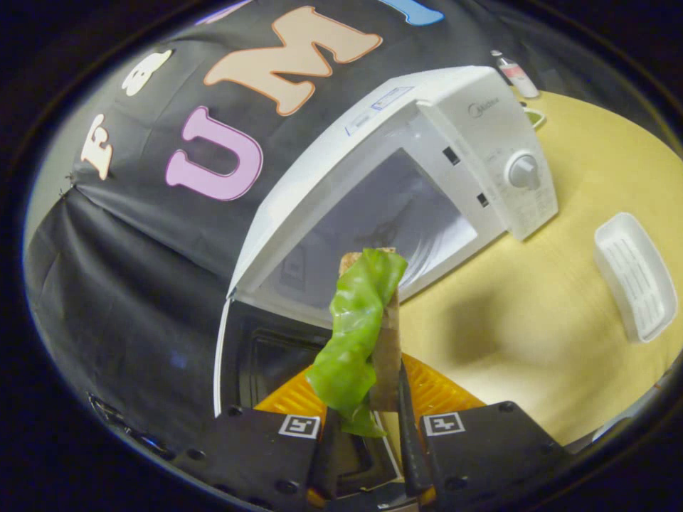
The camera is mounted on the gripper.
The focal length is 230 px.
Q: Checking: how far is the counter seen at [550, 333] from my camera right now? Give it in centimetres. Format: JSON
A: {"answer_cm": 16.1}
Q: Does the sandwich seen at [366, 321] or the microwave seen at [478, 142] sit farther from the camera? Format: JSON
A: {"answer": "microwave"}
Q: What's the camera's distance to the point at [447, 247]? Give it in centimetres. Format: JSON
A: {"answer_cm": 29.4}
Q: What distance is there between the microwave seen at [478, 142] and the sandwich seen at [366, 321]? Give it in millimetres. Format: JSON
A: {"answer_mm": 179}
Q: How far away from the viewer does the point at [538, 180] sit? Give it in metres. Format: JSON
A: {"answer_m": 0.161}
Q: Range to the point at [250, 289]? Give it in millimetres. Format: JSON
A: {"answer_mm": 296}
